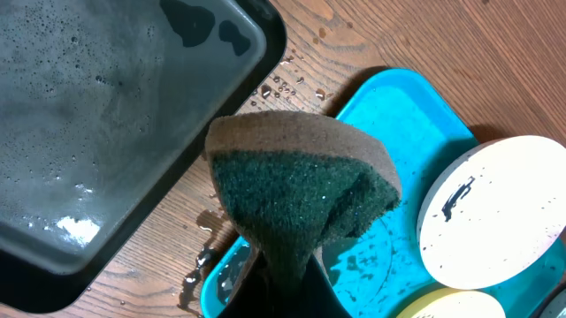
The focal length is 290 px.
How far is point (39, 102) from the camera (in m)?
0.198
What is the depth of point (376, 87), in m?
0.260
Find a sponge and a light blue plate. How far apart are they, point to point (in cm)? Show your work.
Sponge: at (305, 177), depth ≈ 6.9 cm
Light blue plate: at (395, 109), depth ≈ 27.3 cm
Gap in the image plane ≈ 11.4 cm
Depth gap = 27.3 - 6.9 = 20.4 cm
Distance = √(gap in the image plane² + depth gap²) = √(11.4² + 20.4²) = 23.4 cm
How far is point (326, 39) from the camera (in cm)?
24.3
